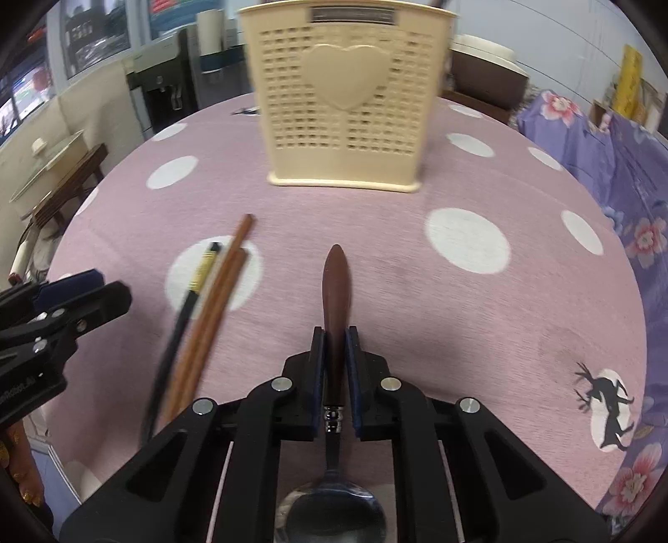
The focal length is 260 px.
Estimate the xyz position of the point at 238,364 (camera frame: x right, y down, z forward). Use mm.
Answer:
(-49, 48, 120)

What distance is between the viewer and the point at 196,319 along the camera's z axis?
0.13 m

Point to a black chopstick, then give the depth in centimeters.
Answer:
(196, 288), 14.3 centimeters

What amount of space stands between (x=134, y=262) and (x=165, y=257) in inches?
1.33

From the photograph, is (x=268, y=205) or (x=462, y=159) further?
(x=462, y=159)

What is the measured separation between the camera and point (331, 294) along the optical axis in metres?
0.14

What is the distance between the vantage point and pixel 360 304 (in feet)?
0.47

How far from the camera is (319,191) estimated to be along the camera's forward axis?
20.4 centimetres

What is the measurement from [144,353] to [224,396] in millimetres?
63

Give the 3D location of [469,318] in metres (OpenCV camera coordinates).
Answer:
(0.079, 0.028, 0.134)

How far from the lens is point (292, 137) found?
0.18 meters

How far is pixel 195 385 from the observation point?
0.360ft

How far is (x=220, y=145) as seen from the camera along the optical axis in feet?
0.90

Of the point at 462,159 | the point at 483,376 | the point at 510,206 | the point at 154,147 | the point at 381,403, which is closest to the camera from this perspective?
the point at 381,403

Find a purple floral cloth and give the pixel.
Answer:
(618, 167)

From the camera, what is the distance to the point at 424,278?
5.99 inches

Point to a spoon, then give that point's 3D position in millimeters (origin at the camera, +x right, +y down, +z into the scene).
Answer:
[336,288], at (1, 10, 144)

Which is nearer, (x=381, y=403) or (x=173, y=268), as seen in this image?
(x=381, y=403)

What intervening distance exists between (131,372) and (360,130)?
223mm

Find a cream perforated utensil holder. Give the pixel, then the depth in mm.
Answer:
(346,96), 143 mm

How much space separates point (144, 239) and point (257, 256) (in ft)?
0.38
